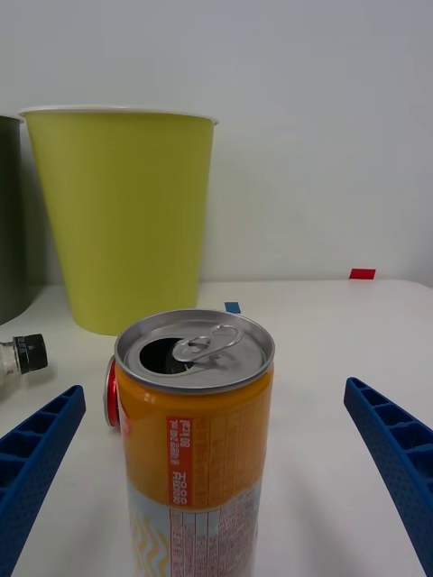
Before the grasp: does the light green bin fit within a 30 cm grip aperture? Yes or no?
yes
